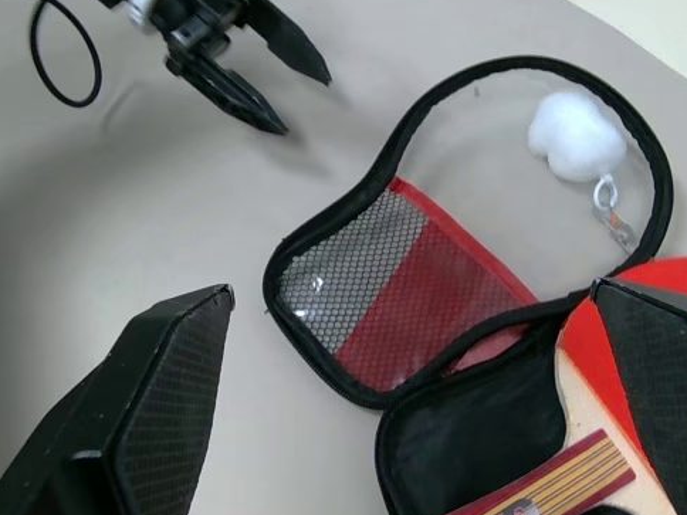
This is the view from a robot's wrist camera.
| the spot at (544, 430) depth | 0.265 metres |
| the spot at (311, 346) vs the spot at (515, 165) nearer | The spot at (311, 346) |
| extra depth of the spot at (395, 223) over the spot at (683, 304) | 0.265 metres |
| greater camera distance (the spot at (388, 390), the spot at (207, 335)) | The spot at (388, 390) |
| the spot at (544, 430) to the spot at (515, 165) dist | 0.190 metres |
